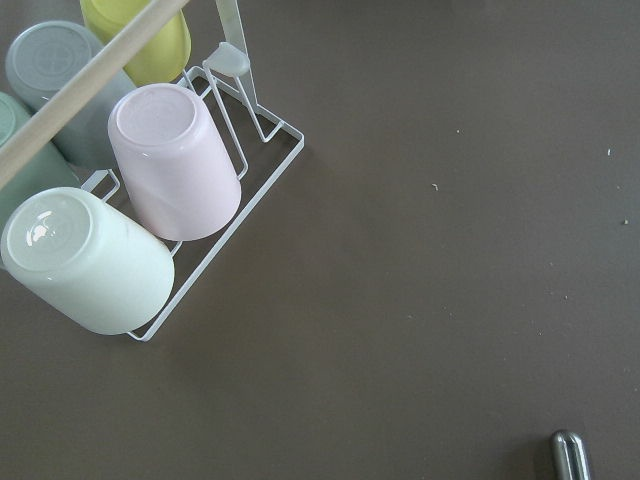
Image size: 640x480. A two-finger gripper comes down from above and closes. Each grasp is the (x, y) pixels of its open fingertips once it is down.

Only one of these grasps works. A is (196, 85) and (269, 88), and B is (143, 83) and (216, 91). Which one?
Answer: A

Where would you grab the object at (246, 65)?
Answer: [[214, 127], [238, 44]]

